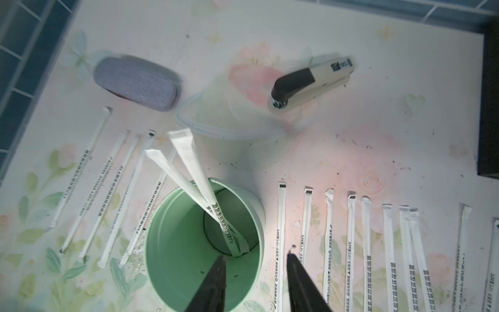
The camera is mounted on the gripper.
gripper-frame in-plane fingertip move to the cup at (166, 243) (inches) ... 3.5 left; 2.5 down
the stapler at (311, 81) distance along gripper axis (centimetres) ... 24.1
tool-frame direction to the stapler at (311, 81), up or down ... up
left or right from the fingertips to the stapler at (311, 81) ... right
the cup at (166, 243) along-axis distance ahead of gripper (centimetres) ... 6.5
